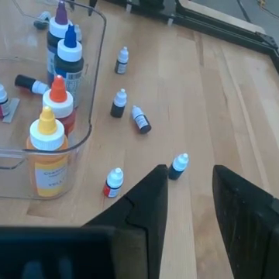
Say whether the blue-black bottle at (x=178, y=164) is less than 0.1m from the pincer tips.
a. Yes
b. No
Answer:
b.
